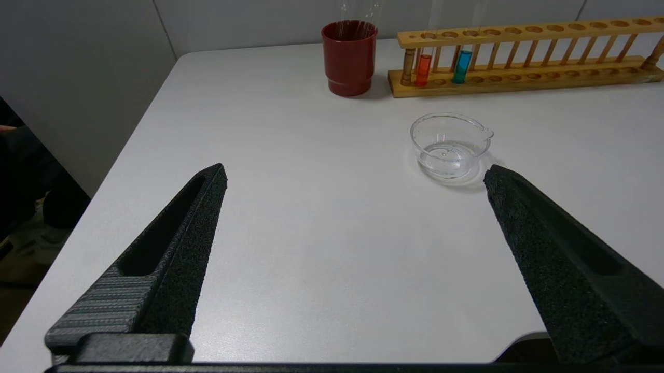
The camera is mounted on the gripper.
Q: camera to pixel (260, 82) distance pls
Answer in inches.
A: 22.3in.
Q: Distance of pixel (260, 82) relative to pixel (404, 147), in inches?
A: About 11.1in apart.
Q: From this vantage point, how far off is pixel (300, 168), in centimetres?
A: About 41.8cm from the camera.
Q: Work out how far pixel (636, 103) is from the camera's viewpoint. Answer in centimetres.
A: The camera is 47.3cm from pixel (636, 103).
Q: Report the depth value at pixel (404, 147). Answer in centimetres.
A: Approximately 43.2cm.
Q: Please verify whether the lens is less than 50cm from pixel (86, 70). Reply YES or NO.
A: NO
